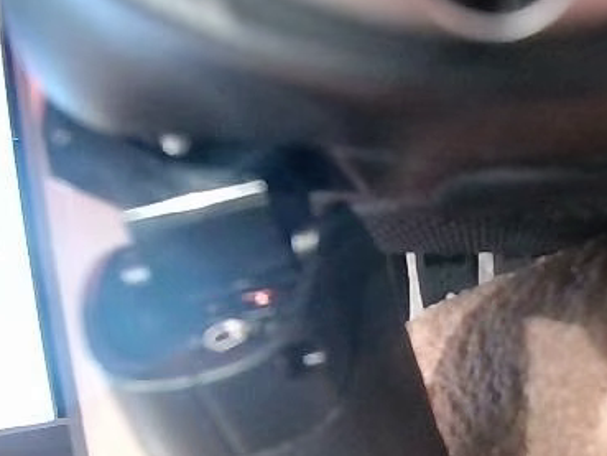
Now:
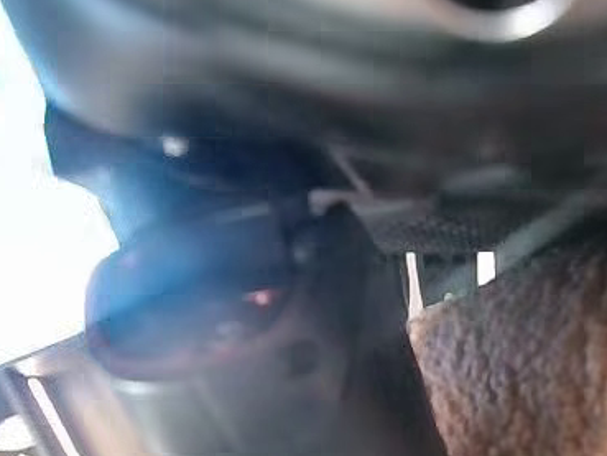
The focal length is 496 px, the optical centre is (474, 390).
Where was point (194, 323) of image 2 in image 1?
moved
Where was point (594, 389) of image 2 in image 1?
moved
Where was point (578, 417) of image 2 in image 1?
moved
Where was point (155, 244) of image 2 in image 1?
moved
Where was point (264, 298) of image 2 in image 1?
moved
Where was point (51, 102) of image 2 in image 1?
on the gripper
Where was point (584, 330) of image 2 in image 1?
moved
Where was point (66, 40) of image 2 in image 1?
on the gripper
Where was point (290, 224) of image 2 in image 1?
on the gripper
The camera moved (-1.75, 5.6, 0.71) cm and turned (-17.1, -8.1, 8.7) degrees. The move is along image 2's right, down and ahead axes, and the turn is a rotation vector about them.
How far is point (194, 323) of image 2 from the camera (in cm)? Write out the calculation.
Same point in image 1: it moved, so can't triangulate
Estimated depth ~ 5.0 cm
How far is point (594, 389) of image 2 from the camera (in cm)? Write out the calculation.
Same point in image 1: it moved, so can't triangulate
Estimated depth ~ 6.6 cm
